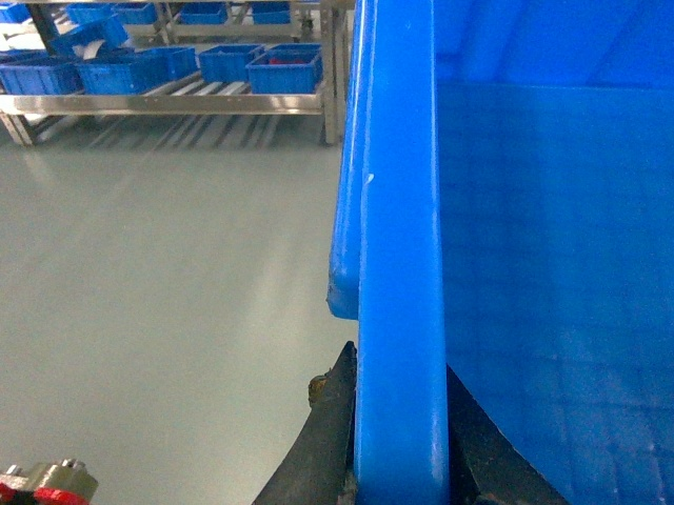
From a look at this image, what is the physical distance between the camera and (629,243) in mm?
253

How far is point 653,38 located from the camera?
0.842 feet

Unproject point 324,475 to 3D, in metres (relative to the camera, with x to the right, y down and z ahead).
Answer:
(-0.004, 0.035, 0.069)

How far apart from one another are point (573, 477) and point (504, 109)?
22.3 cm

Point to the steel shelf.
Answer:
[169, 104]

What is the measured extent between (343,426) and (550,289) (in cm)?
20.4

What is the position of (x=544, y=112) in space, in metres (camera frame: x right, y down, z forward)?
(0.133, -0.102, 0.285)

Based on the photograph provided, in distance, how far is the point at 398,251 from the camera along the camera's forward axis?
77 millimetres

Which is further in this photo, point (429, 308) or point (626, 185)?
point (626, 185)

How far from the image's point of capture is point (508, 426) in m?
0.214

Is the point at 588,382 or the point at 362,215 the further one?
the point at 588,382

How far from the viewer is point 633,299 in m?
0.241

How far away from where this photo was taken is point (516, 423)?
8.47 inches

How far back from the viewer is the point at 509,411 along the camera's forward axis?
0.217 meters

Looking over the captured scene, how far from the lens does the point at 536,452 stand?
0.211 meters

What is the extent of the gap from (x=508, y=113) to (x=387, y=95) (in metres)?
0.228

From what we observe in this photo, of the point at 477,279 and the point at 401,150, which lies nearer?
the point at 401,150

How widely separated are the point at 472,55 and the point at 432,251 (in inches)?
9.85
